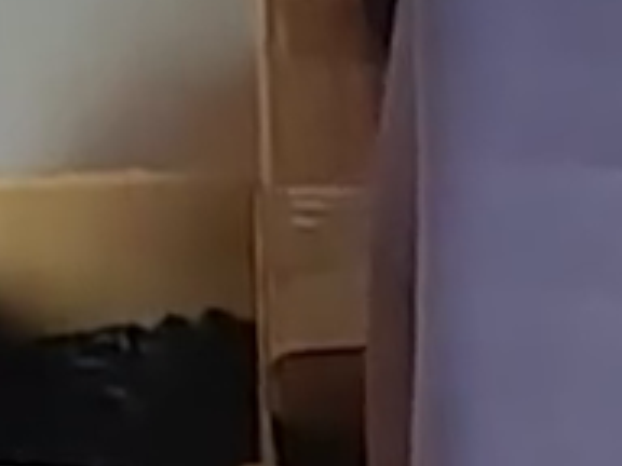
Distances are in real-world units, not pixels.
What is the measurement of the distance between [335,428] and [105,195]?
0.18m

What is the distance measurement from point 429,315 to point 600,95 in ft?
0.25

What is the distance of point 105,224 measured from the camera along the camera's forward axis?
0.95 meters

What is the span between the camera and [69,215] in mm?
936

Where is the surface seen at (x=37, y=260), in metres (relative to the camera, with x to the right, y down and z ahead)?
(-0.131, 0.013, 0.966)

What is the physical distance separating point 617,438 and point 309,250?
1.390ft

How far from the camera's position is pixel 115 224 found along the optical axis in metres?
0.95

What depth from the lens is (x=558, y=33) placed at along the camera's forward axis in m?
0.50

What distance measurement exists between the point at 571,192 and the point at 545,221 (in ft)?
0.04

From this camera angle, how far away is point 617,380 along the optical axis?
1.418 feet

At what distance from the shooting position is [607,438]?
1.387 feet

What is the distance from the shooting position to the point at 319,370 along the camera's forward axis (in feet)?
2.66

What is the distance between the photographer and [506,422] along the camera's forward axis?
0.42 metres

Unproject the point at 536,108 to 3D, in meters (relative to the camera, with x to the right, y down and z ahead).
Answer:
(0.054, -0.030, 0.483)

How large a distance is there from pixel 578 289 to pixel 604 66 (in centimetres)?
6.8

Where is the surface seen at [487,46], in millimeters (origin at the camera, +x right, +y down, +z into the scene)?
(44, -46, 499)

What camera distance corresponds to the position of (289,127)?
2.979 feet
